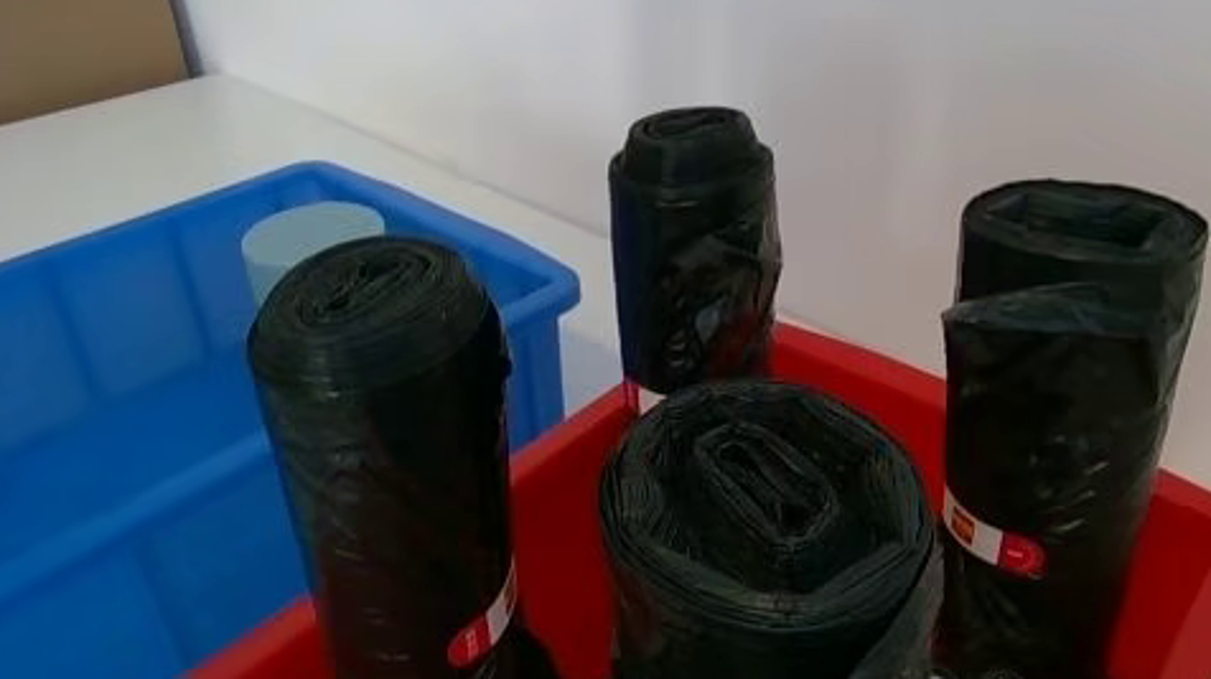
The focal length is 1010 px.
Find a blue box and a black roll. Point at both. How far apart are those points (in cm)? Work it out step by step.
Blue box: at (113, 542), depth ~ 25.5 cm
Black roll: at (769, 530), depth ~ 12.2 cm
Offset across the image ~ 16.8 cm
Depth offset = 25.5 - 12.2 = 13.3 cm
Distance = sqrt(offset across the image**2 + depth offset**2) = sqrt(16.8**2 + 13.3**2) = 21.4 cm
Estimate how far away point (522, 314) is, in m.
0.344
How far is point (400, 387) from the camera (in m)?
0.161
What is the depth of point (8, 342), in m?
0.365
